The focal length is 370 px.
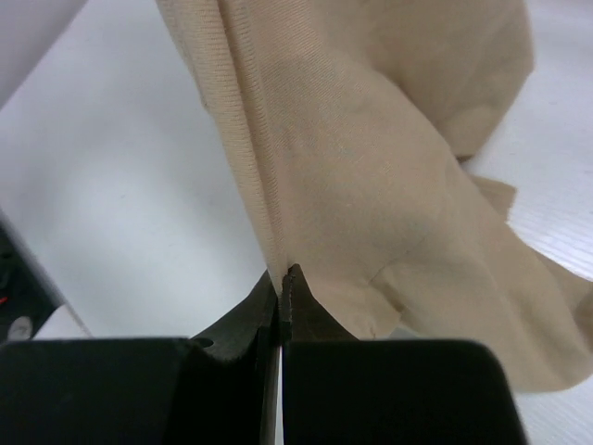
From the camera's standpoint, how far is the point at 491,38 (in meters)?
0.205

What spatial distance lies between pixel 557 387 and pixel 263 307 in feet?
0.643

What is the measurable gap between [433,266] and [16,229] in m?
0.465

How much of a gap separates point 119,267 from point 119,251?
1.6 centimetres

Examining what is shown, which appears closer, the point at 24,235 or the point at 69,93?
the point at 24,235

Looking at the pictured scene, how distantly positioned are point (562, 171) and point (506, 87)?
0.065m

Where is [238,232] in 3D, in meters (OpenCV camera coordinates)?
(-0.051, 0.006, 0.311)

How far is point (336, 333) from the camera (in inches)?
3.17

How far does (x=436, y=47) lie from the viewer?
0.205 metres

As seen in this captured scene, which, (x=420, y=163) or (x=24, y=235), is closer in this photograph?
(x=420, y=163)

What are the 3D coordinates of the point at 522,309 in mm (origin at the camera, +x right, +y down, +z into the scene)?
(125, 47, 203)

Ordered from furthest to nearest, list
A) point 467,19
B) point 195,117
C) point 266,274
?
1. point 195,117
2. point 467,19
3. point 266,274

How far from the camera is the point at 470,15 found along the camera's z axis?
0.636ft

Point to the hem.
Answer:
(269, 222)

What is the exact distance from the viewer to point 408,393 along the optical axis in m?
0.030

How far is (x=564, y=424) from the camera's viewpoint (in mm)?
196

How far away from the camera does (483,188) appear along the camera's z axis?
0.243 m

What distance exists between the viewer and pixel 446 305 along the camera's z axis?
8.19 inches
